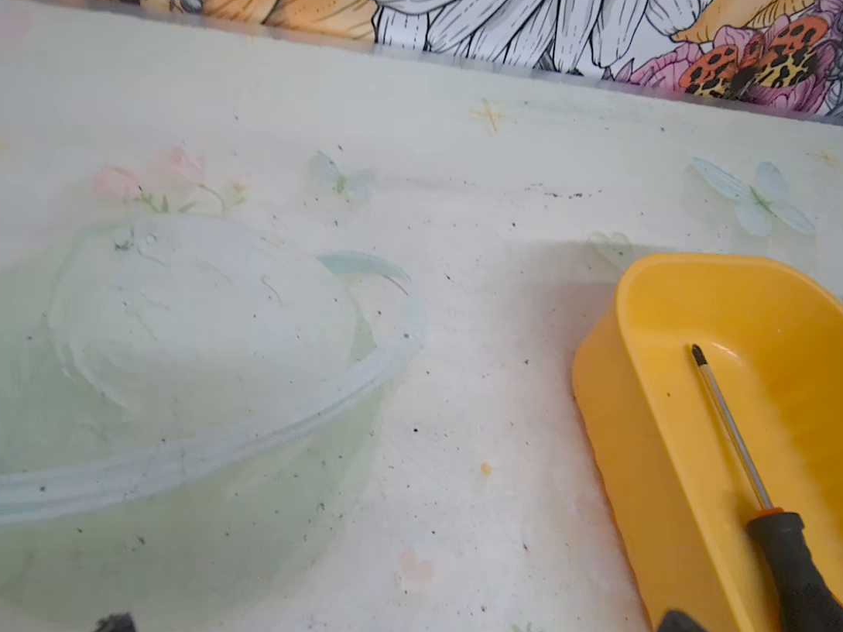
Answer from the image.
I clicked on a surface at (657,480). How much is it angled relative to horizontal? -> 83°
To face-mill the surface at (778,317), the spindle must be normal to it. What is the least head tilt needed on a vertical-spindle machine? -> 88°
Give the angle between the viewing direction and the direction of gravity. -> 39°
